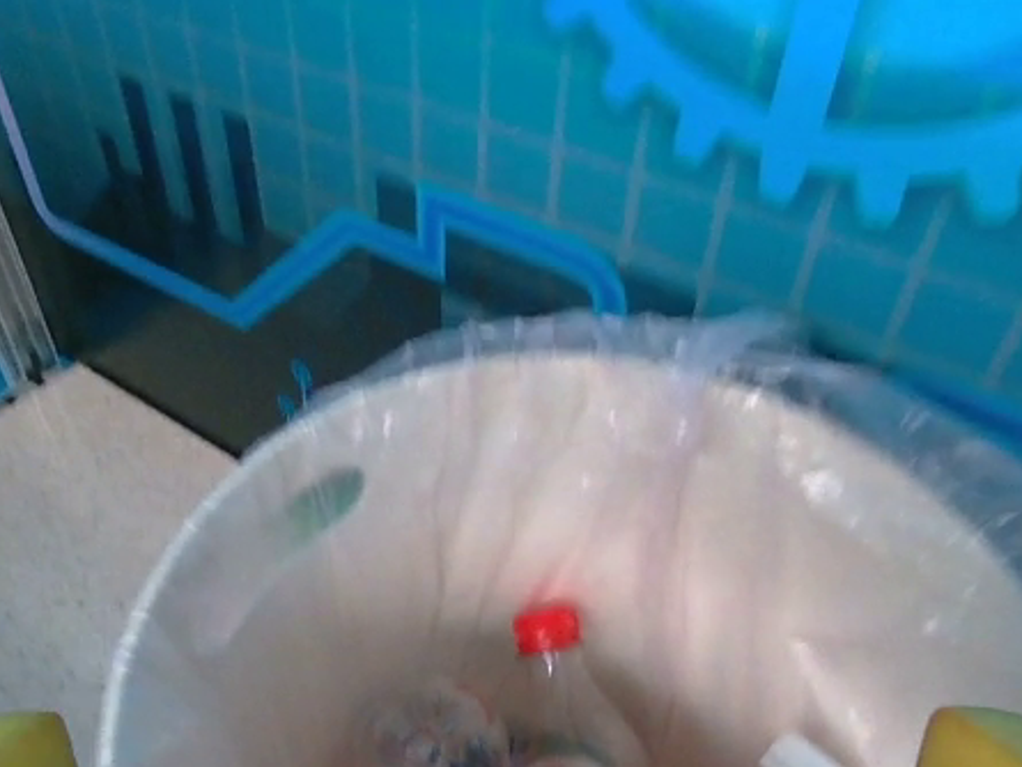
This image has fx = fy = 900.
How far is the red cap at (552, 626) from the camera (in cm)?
41.5
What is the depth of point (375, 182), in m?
0.451
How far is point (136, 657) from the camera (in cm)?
24.2
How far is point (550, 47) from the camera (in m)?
0.354
